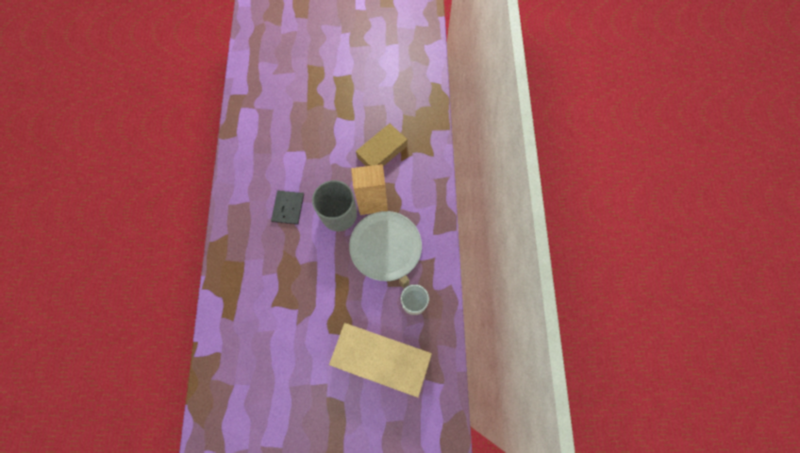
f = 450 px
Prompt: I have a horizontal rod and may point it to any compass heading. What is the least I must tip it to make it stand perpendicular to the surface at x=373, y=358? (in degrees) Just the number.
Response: 90

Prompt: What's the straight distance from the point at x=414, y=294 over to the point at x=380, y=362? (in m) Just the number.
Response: 0.177

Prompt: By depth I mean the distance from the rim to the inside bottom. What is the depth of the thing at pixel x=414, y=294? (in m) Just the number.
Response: 0.052

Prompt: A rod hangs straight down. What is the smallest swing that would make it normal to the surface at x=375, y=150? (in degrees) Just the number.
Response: 0

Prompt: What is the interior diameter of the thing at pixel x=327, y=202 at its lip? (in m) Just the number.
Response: 0.087

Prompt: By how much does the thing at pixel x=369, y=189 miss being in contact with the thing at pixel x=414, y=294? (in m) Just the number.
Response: 0.201

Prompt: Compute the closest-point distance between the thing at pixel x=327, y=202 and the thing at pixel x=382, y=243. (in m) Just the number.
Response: 0.012

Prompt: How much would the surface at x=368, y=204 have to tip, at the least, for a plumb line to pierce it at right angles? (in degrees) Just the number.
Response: 90

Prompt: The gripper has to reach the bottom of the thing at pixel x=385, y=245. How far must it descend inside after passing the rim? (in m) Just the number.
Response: 0.010

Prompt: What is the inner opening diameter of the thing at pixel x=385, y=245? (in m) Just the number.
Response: 0.167

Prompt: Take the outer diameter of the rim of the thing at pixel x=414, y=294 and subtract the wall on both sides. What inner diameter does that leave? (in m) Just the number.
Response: 0.057

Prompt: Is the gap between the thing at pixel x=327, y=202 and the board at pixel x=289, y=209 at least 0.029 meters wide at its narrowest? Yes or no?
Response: Yes

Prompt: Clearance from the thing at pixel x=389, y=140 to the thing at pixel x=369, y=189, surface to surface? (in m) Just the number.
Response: 0.056

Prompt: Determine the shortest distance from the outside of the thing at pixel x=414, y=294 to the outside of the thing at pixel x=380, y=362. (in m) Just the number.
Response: 0.068

